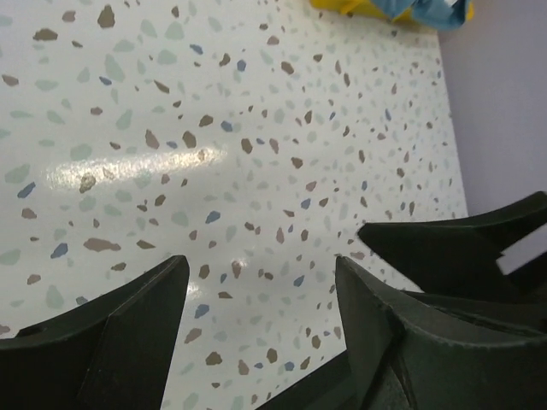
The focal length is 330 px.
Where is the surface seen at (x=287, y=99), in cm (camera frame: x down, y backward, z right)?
(-14.4, -44.3, 1.1)

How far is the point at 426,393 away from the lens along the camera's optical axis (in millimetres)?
63

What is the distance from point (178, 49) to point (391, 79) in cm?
37.5

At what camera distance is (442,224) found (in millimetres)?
217

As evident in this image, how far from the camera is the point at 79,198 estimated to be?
0.302m

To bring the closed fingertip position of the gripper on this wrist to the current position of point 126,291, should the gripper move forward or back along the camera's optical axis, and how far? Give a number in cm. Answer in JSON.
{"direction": "back", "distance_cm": 4.8}

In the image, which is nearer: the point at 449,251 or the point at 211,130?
the point at 449,251

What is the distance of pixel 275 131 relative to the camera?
1.408 feet

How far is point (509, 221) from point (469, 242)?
26 millimetres

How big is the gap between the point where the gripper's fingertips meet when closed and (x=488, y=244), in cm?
15.5

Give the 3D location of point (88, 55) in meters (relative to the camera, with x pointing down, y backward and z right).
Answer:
(-0.144, -0.311, -0.180)

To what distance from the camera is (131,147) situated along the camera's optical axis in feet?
1.080

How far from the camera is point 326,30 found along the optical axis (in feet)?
1.607

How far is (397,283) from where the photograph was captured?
55.4 cm

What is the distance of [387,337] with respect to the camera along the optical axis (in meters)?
0.082

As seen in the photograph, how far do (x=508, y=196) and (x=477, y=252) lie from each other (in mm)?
569

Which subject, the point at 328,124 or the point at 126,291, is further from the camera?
the point at 328,124

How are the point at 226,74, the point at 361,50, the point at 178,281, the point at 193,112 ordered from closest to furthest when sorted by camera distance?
the point at 178,281, the point at 193,112, the point at 226,74, the point at 361,50

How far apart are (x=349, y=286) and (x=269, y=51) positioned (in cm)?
38.6

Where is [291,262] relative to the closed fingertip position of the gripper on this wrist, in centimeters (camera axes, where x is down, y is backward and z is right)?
(4.7, -28.4, 2.5)

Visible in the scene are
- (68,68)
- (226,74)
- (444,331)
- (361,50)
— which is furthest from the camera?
(361,50)

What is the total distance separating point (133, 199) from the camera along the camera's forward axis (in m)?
0.328

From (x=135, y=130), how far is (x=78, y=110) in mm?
51

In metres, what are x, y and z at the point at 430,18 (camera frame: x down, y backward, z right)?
(-0.298, -0.518, 0.238)

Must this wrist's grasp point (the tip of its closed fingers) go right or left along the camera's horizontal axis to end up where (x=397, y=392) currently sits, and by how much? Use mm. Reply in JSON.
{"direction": "right", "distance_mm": 35}

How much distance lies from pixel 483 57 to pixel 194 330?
0.717 meters

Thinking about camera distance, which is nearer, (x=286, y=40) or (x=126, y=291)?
(x=126, y=291)
